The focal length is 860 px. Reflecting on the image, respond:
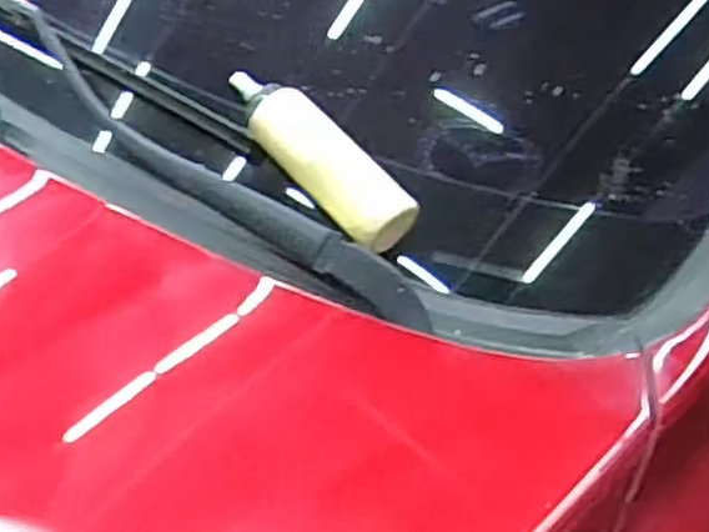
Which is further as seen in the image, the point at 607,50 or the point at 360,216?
the point at 607,50

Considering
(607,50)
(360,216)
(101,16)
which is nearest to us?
(360,216)

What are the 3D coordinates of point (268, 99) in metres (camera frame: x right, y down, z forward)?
(-0.071, -0.138, 0.712)

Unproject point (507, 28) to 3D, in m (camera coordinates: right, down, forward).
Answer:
(0.134, -0.208, 0.754)

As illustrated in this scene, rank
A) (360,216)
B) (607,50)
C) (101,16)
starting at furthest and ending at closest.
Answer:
(101,16) → (607,50) → (360,216)

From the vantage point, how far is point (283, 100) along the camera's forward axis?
2.333 feet

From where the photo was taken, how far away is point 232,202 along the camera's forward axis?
2.345ft

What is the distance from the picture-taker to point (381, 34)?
768mm

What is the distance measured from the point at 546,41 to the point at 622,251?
0.647 ft

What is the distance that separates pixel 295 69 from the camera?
2.584 ft

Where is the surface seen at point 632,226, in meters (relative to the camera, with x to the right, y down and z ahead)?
(0.228, -0.032, 0.709)

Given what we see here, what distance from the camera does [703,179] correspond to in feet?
2.33

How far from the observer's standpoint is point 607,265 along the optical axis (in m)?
0.70

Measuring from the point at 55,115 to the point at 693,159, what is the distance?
55.4 cm

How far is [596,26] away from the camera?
2.451 ft

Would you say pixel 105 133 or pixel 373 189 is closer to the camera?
pixel 373 189

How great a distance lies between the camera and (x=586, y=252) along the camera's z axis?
706 mm

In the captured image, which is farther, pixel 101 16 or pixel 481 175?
pixel 101 16

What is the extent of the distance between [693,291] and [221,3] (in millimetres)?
485

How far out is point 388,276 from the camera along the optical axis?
0.66m

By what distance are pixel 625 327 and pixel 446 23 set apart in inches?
12.08

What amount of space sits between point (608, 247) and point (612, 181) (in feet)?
0.18

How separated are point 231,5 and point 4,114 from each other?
0.749 ft
